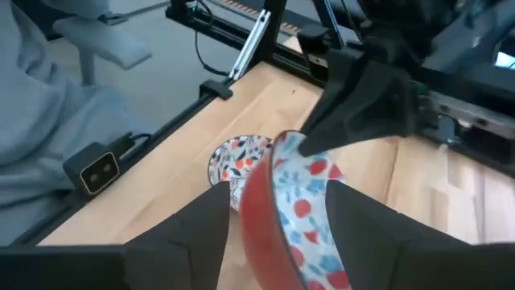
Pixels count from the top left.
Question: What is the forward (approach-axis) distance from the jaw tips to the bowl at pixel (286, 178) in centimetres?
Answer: 6.4

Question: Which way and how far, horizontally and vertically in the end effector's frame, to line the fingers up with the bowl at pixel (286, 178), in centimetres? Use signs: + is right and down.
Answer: 1.1, 2.7

